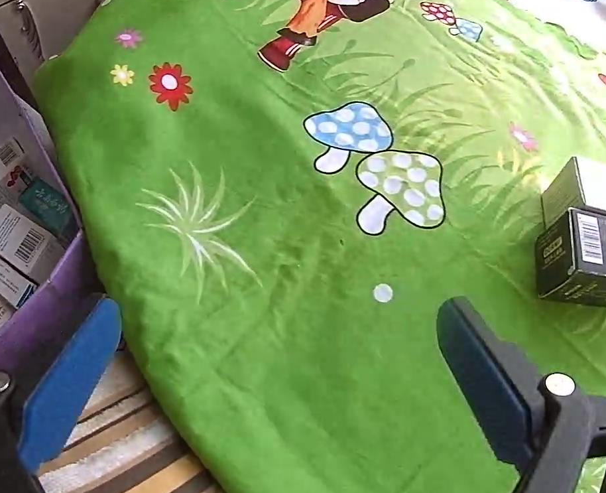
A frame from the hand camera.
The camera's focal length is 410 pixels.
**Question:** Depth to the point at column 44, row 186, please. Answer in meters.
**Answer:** 0.303 meters

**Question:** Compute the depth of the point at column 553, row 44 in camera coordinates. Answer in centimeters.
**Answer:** 31.6 centimeters

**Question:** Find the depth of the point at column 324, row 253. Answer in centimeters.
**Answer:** 20.8 centimeters

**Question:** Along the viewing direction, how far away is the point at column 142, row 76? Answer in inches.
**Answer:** 8.9 inches

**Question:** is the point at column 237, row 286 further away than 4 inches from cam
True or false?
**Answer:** True

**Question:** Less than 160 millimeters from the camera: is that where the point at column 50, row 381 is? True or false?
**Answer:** True

